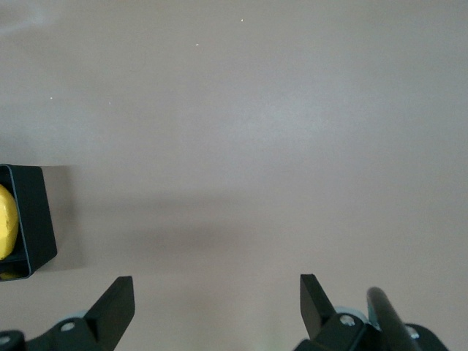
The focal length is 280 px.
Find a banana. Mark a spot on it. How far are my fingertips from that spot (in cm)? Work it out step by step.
Where the fingertips would meet: pixel (217, 279), depth: about 16.4 cm
Banana: pixel (6, 220), depth: about 57.8 cm
Ahead = object depth - fingertip depth = 57.8 - 16.4 = 41.4 cm
Right of the fingertips: about -46.3 cm
Down from the fingertips: about 3.1 cm
Distance = sqrt(ahead^2 + right^2 + down^2) = sqrt(41.4^2 + (-46.3)^2 + 3.1^2) = 62.2 cm
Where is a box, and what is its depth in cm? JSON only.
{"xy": [36, 212], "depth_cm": 63.1}
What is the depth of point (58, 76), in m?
0.652
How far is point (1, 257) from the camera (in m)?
0.591
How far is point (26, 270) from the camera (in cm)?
62.4
